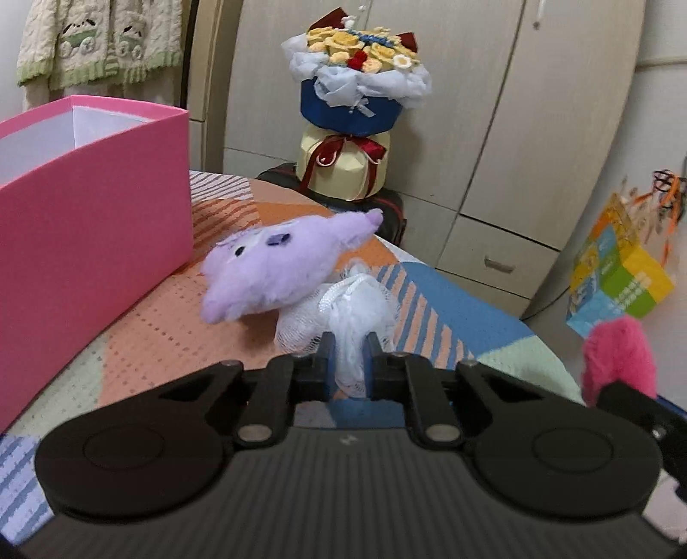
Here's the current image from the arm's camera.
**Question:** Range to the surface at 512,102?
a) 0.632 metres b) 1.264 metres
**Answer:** a) 0.632 metres

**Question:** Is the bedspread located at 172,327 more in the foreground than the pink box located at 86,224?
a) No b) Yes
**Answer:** a) No

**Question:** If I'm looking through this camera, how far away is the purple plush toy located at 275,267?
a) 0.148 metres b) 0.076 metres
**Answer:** a) 0.148 metres

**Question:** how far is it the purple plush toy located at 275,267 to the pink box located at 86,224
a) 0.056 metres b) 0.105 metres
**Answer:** b) 0.105 metres

